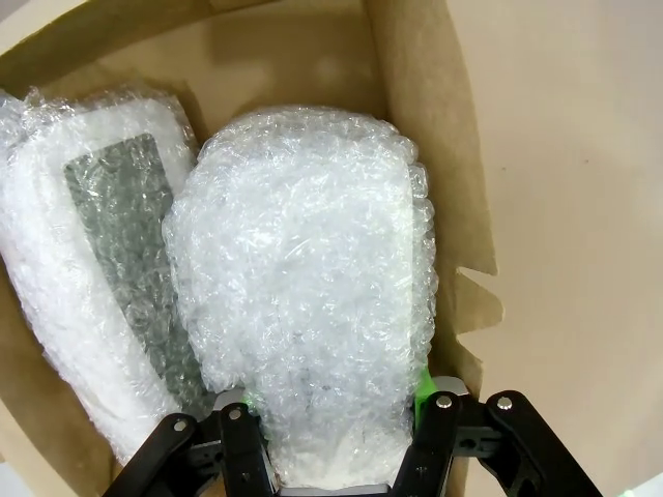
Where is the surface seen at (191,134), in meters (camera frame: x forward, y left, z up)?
(0.148, 0.061, 0.052)

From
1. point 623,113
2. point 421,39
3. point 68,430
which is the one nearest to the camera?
point 421,39

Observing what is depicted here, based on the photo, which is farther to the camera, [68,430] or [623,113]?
[623,113]

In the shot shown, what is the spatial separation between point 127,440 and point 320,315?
99 millimetres

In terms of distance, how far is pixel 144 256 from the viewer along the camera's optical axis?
0.114 meters

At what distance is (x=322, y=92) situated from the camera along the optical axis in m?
0.154

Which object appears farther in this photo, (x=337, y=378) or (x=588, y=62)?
(x=588, y=62)

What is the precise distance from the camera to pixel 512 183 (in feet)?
0.574

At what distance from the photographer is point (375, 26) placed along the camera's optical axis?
134 millimetres

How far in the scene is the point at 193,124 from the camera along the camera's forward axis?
15.4cm

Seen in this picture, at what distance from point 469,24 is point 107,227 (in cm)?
17.2

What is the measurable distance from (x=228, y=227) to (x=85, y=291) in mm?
56

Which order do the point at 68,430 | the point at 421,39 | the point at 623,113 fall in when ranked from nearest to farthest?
the point at 421,39
the point at 68,430
the point at 623,113

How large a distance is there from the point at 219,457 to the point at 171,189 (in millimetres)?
91

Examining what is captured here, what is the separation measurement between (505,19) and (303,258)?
0.155 metres

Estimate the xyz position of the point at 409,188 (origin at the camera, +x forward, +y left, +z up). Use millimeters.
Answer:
(93, -19, 17)

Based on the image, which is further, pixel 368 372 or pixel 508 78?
pixel 508 78

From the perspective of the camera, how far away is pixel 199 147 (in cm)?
15.7

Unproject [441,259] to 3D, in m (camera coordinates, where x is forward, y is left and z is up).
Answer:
(0.119, -0.035, -0.001)

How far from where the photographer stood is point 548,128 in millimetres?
165

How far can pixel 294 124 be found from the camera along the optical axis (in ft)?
0.308

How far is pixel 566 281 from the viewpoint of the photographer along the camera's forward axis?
7.79 inches

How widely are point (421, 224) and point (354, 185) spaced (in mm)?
21
